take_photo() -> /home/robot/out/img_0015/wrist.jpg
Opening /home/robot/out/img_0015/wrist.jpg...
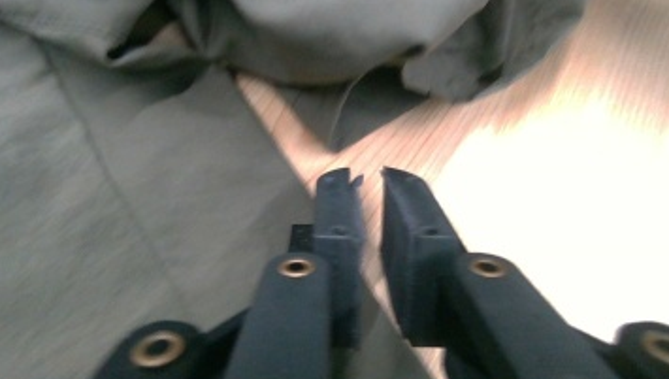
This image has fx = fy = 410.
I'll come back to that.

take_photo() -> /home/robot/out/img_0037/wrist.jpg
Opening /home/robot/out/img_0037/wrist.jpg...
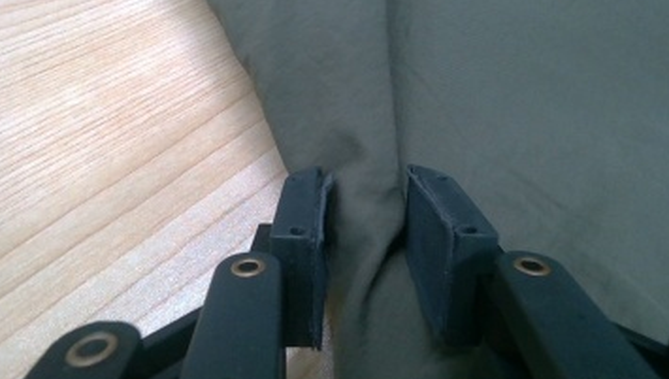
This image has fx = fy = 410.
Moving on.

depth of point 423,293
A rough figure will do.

about 87 millimetres

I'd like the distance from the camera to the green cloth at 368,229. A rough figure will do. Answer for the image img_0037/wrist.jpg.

about 96 millimetres

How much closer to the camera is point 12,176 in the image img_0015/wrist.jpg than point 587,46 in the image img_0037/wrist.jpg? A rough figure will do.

65 millimetres

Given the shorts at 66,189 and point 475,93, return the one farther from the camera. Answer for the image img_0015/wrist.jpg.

point 475,93

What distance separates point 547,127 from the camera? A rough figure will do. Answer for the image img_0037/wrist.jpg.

about 128 millimetres

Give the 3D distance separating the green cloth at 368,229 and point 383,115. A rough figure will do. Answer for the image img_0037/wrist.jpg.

about 37 millimetres

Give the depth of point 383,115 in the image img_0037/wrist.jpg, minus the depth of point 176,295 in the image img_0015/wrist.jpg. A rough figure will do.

31 millimetres

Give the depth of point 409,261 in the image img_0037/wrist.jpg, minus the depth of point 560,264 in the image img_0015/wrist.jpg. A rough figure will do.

-23 millimetres

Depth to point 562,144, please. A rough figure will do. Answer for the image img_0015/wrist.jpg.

about 149 millimetres

